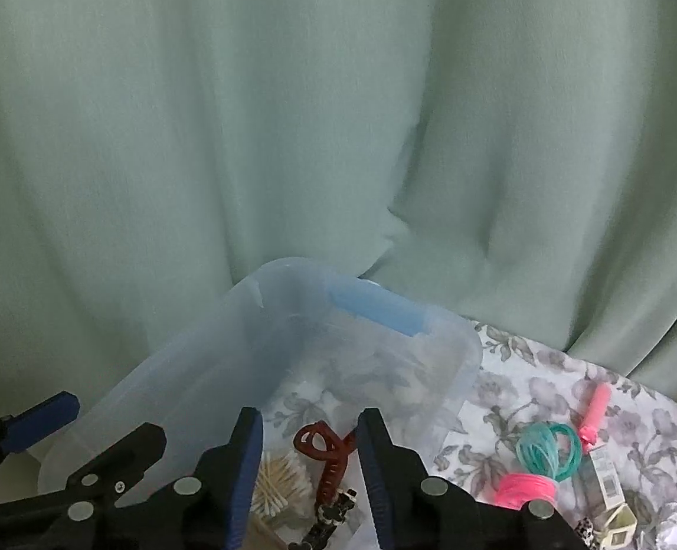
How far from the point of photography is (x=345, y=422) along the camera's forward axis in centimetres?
37.1

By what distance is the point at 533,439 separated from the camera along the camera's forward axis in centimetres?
29.3

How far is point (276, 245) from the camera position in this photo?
445mm

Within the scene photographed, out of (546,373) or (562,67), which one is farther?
(546,373)

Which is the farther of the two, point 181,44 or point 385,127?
point 385,127

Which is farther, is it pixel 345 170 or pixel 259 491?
pixel 345 170

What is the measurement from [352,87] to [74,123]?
0.805 ft

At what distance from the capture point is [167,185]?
0.264 meters

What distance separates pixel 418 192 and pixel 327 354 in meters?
0.231

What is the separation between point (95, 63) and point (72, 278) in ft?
0.531

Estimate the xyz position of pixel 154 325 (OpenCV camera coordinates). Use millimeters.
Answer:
(-178, 46, 317)

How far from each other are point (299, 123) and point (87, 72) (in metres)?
0.208

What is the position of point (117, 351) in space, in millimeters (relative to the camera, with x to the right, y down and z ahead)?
(-198, 64, 276)

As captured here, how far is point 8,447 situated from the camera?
0.111m

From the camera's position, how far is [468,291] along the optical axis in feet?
1.488

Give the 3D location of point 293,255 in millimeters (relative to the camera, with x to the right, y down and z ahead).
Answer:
(-55, -25, 449)

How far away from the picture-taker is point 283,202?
1.325 ft

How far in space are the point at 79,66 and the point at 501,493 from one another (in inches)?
18.74

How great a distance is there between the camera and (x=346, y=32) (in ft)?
0.919

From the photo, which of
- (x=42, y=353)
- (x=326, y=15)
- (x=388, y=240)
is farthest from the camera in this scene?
(x=388, y=240)

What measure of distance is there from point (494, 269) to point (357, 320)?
199mm

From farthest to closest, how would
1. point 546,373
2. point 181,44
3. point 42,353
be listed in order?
1. point 546,373
2. point 181,44
3. point 42,353

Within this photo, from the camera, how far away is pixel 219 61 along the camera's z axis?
30.2 centimetres
